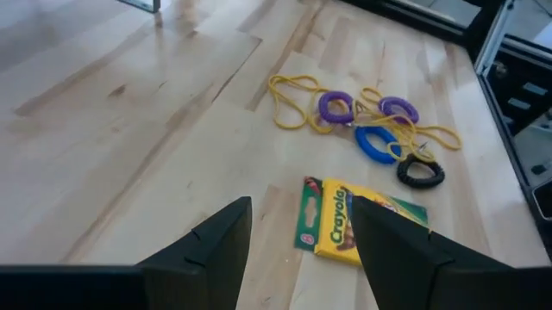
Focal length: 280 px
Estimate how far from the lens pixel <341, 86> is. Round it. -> Maybe 37cm.
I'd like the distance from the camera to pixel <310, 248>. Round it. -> 21cm, roughly.
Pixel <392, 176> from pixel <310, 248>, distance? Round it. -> Best guess: 13cm.
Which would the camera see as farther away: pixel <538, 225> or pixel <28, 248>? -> Pixel <538, 225> is further away.
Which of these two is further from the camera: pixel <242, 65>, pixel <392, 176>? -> Pixel <242, 65>, by depth.
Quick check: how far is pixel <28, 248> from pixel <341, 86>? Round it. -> Roughly 35cm in a straight line.
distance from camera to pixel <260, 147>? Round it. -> 27cm or so.
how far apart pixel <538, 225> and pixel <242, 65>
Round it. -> That's roughly 37cm.
